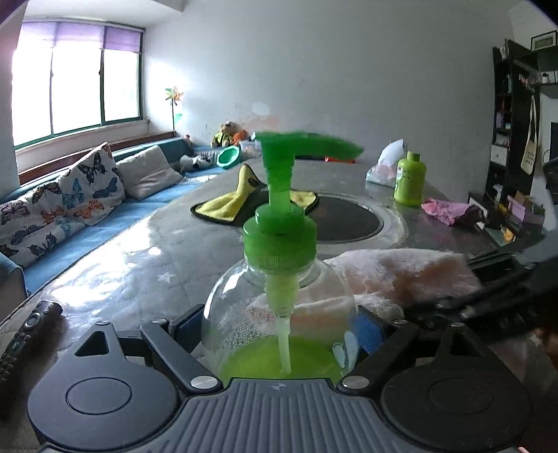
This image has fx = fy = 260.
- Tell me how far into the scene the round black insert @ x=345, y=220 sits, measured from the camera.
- Close to 439 millimetres.
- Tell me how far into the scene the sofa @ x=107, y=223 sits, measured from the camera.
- Close to 1205 millimetres.
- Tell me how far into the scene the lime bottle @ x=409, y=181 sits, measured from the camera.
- Close to 487 millimetres.
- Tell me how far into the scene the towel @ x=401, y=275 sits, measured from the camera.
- Close to 144 millimetres.
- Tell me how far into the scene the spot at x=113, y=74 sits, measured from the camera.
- Close to 1960 millimetres.
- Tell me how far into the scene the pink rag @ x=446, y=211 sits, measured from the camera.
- Close to 421 millimetres.
